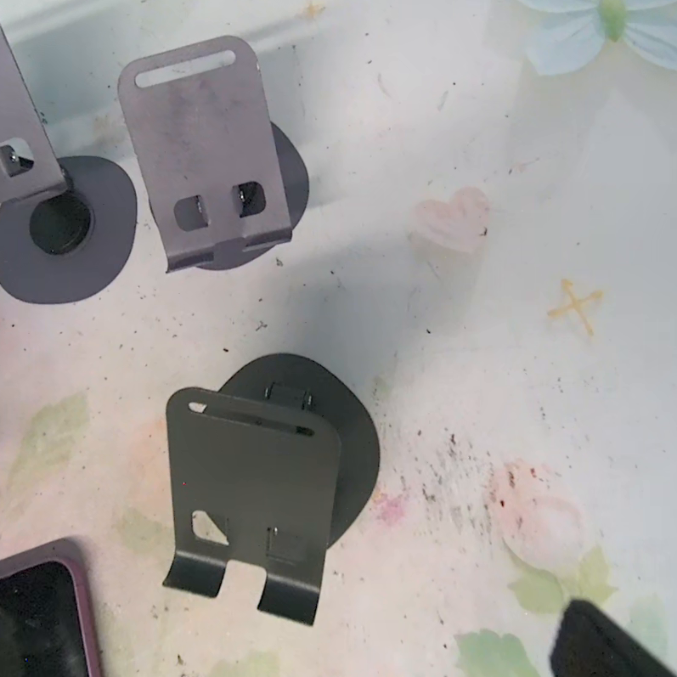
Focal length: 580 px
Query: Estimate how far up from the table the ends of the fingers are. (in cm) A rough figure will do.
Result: 17 cm
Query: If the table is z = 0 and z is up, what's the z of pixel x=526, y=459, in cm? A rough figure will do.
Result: 0 cm
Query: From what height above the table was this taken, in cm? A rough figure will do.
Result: 27 cm
